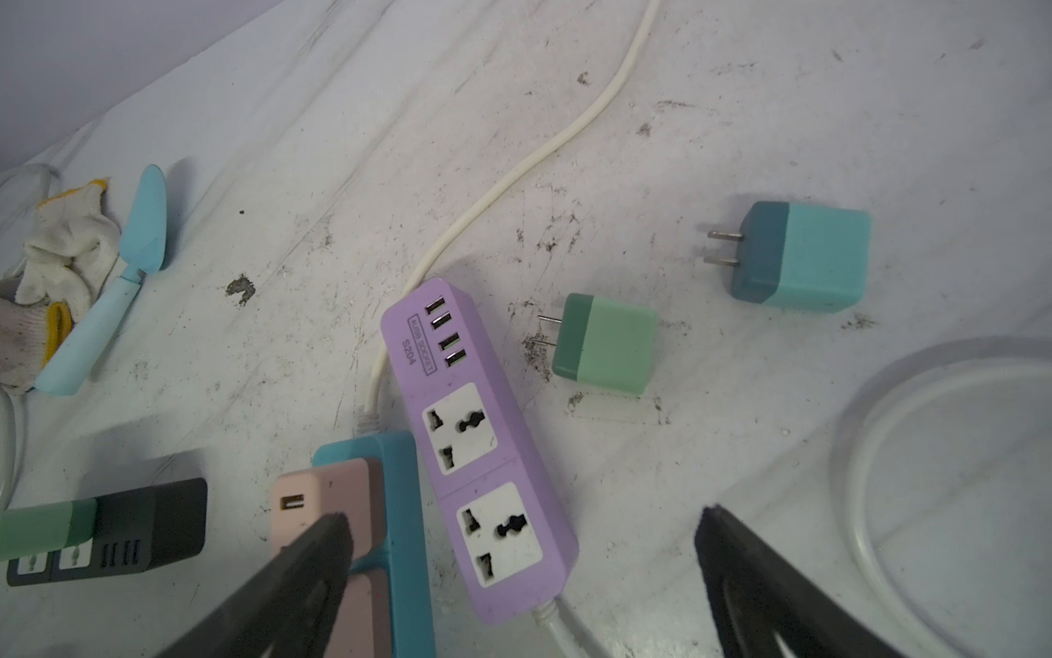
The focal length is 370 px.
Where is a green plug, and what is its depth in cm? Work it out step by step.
Location: (604, 346)
Edges: (585, 382), (605, 298)
Size in the image = √((605 - 585)² + (382 - 298)²) = 86 px
True size ≈ 4.0 cm
Distance from the camera = focal length · true size / size in the image = 370 · 4.0 / 86 = 17.2 cm
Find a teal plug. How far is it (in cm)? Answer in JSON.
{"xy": [801, 259], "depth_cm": 16.2}
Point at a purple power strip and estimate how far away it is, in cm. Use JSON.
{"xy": [509, 528], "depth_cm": 17.6}
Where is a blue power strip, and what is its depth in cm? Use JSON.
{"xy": [400, 556], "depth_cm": 18.7}
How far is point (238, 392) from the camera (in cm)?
28.1
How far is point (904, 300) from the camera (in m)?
0.17
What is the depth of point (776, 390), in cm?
17.8
